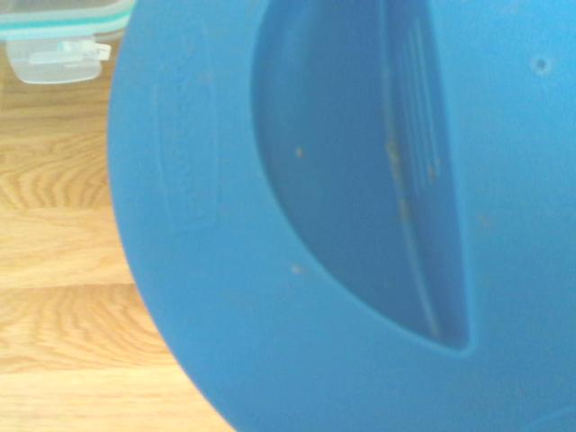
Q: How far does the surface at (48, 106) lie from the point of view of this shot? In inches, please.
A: 14.5
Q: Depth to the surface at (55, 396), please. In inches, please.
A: 12.9
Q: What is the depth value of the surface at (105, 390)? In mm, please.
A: 331
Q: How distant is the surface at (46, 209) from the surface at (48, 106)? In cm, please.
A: 7.1
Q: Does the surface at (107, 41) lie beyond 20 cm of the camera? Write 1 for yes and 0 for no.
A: 1
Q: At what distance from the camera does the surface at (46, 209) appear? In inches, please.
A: 13.9
